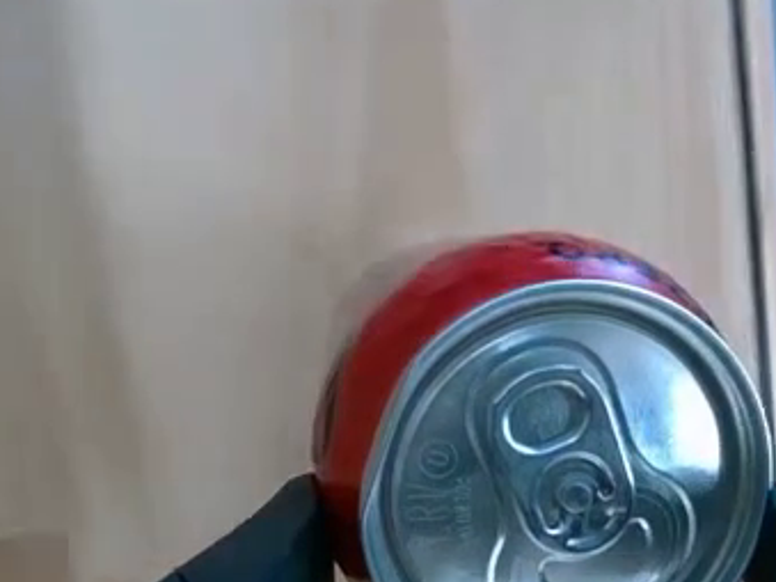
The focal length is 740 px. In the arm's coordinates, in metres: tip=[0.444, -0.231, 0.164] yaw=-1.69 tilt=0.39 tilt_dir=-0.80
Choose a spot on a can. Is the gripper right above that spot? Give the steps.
Can: pixel (545, 441)
Spot straight below the gripper: (557, 508)
Gap right in the image ~ -0.008 m
Gap up in the image ~ 0.013 m
Image right, in the arm's axes = (cos(yaw), sin(yaw)) = (cos(-1.69), sin(-1.69)) = (-0.119, -0.993)
Image up, in the arm's axes = (-sin(yaw), cos(yaw)) = (0.993, -0.119)
Move = gap right * image right + gap up * image up = -0.008 * (-0.119, -0.993) + 0.013 * (0.993, -0.119) = (0.014, 0.006) m
Target = tip + move = (0.444, -0.231) + (0.014, 0.006) = (0.458, -0.225) m
Length of the move = sqrt(0.014**2 + 0.006**2) = 0.015 m
Lined up (within 0.02 m)? 0.015 < 0.02, so yes
